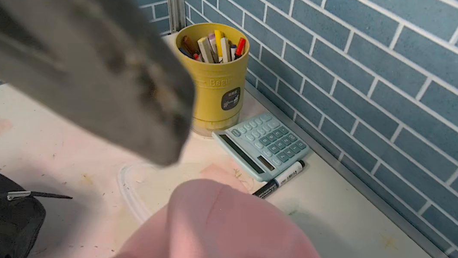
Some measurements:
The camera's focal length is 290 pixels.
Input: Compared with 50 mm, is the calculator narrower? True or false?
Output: False
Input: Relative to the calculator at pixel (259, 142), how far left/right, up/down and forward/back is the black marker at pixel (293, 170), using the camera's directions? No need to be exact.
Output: Right: 59 mm, down: 44 mm, back: 20 mm
